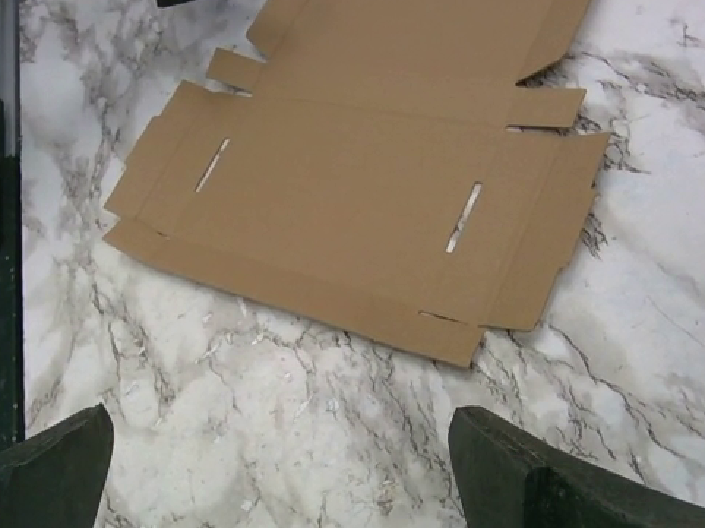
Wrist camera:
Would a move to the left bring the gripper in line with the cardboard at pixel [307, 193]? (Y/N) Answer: N
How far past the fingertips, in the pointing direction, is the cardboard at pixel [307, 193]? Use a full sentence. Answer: The approach-axis offset between the TCP and the cardboard at pixel [307, 193] is 246 millimeters.
